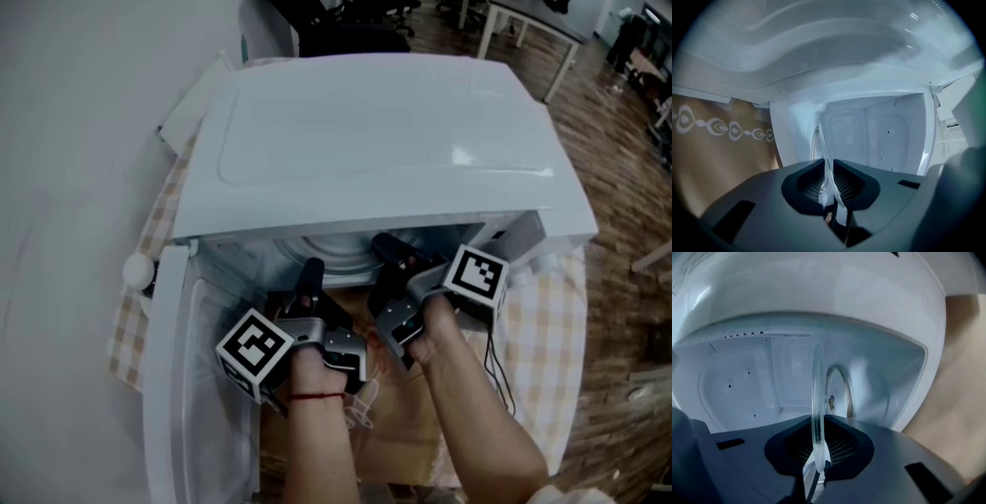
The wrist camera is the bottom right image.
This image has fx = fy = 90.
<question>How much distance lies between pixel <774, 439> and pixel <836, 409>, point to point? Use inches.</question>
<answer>5.3 inches.</answer>
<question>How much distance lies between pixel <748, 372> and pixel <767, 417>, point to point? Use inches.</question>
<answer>6.2 inches.</answer>
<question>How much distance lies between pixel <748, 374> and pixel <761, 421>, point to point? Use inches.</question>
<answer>5.6 inches.</answer>
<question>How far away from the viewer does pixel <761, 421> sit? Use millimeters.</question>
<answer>194 millimeters.</answer>
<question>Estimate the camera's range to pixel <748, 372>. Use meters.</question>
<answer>0.156 meters.</answer>
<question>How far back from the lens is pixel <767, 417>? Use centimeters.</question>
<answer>22.5 centimeters.</answer>
